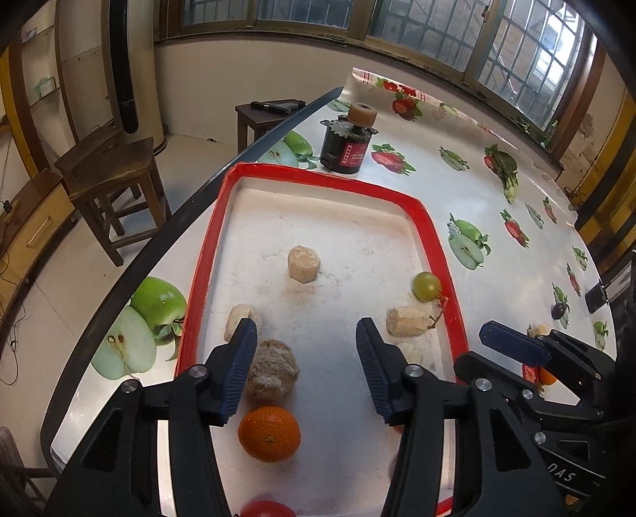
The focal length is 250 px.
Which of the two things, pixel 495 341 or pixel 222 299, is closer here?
pixel 495 341

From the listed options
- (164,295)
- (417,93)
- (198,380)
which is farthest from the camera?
(417,93)

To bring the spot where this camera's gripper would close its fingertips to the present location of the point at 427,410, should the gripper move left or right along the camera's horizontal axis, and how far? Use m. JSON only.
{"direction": "right", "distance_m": 0.036}

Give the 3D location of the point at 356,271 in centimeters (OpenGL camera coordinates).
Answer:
(4.4, -0.9, -20.9)

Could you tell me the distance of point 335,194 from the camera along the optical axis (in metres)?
0.245

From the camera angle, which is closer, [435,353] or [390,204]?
[435,353]

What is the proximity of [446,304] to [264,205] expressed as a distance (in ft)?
0.635

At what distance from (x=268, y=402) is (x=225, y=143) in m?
1.859

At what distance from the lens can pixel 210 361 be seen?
0.082 meters

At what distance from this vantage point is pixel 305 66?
3.378ft

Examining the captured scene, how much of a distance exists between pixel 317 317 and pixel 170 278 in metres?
0.118

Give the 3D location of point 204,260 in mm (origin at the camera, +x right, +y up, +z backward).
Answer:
(-70, 0, -160)

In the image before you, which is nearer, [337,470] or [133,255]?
[337,470]

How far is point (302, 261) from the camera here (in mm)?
181

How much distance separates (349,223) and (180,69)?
5.978 feet

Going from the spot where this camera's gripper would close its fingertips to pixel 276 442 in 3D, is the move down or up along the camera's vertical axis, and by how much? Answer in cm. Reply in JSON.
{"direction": "down", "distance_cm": 6.2}

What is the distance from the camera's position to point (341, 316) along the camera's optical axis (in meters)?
0.184

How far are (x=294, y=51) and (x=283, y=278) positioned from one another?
4.565ft

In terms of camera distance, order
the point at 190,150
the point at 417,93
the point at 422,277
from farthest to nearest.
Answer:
the point at 190,150 → the point at 417,93 → the point at 422,277

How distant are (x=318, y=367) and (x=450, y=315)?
0.122m

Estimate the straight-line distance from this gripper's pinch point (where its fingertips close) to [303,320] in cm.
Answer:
4.7

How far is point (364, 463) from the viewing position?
12.3 centimetres

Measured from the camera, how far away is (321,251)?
8.39 inches

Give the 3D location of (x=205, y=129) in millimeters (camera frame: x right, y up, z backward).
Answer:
(-756, 992, -1548)

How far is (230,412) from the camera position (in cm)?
7.0

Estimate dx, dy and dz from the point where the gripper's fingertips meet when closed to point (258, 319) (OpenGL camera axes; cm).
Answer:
(-3.2, -0.6, -3.5)

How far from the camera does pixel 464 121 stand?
0.423 meters
